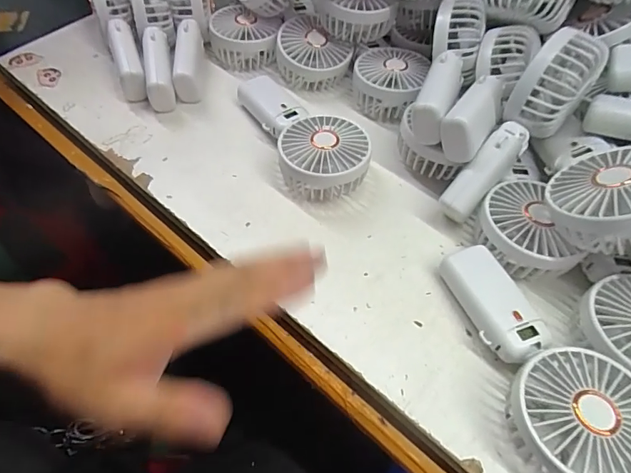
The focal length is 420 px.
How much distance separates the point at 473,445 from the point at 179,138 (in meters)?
0.388

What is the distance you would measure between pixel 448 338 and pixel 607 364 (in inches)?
4.00

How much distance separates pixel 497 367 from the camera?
1.092 ft

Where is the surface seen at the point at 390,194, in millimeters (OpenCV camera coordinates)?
(73, -42, 421)

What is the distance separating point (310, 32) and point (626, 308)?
397 mm

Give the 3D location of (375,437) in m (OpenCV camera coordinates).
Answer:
(0.045, 0.153, 0.327)

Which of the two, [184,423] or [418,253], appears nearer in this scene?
[184,423]

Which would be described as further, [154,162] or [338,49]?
[338,49]

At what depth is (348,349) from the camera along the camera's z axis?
1.083ft

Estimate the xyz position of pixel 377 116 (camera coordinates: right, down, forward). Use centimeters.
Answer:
(7.0, -13.6, 48.0)

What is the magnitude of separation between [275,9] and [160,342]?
41.2 centimetres

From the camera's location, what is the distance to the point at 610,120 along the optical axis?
36.0 centimetres

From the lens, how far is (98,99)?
47.2cm

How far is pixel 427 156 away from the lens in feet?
1.313

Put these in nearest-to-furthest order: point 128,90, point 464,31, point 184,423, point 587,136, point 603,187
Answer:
1. point 184,423
2. point 603,187
3. point 587,136
4. point 464,31
5. point 128,90

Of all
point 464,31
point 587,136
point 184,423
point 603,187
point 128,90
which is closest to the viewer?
point 184,423

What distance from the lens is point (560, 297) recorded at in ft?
1.213

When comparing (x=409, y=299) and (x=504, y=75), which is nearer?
(x=409, y=299)

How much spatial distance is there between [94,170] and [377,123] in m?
0.320

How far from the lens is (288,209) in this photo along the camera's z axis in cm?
39.9

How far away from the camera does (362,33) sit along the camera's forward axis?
1.518 ft

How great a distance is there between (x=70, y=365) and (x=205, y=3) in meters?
0.442

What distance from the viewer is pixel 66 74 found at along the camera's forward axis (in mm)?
489
